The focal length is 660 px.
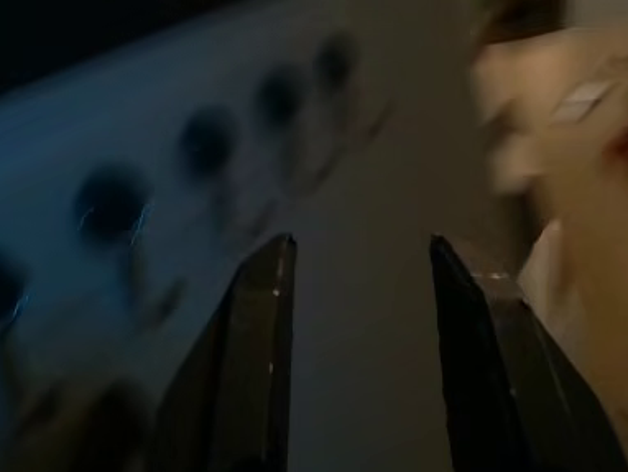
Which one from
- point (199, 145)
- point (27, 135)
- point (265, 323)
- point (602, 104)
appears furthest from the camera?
point (602, 104)

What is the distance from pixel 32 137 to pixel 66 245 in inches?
1.09

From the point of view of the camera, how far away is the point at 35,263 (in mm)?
155

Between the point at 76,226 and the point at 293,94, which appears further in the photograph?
the point at 293,94

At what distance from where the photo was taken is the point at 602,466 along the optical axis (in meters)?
0.069

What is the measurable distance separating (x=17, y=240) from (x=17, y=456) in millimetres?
49

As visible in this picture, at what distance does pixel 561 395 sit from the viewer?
0.249ft

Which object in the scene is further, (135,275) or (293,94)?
(293,94)

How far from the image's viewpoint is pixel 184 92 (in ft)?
0.640

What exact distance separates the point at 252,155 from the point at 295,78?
3.9 centimetres

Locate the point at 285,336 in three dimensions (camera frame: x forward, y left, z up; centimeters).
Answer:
(8.9, 0.4, -1.3)

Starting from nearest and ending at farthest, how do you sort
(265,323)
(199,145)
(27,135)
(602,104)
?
(265,323), (27,135), (199,145), (602,104)

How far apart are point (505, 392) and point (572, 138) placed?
2.720 feet

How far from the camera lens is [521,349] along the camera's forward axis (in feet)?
0.265

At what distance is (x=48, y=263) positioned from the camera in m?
0.158

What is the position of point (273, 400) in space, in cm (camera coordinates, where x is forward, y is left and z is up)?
(7.8, 0.5, -1.9)

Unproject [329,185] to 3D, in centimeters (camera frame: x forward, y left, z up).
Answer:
(25.3, -0.6, 2.0)

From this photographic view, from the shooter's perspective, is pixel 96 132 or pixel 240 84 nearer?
pixel 96 132

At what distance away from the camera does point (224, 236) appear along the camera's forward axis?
209mm

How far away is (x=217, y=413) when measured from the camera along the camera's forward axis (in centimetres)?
7.5

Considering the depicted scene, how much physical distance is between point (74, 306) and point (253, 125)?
88mm

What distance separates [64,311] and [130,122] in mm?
54

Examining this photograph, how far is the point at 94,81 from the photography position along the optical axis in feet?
0.557
